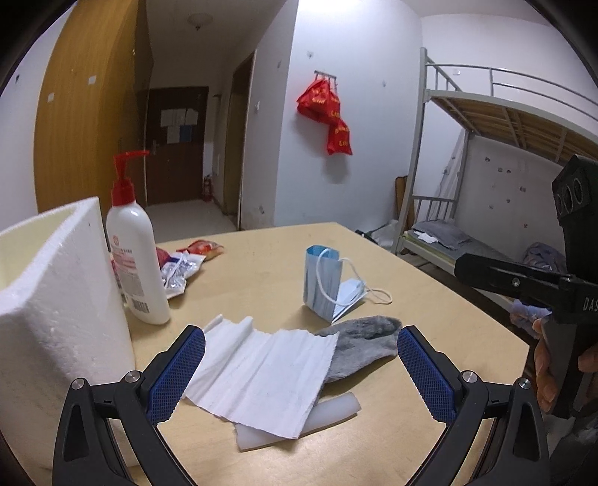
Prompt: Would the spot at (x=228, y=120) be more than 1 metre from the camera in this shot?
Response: Yep.

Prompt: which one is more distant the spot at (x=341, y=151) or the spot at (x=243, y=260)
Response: spot at (x=341, y=151)

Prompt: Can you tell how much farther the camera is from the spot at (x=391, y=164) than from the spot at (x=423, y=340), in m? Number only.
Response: 1.96

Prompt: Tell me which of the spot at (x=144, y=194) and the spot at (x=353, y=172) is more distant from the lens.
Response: spot at (x=144, y=194)

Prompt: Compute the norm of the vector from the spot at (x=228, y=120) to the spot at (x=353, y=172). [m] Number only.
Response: 1.81

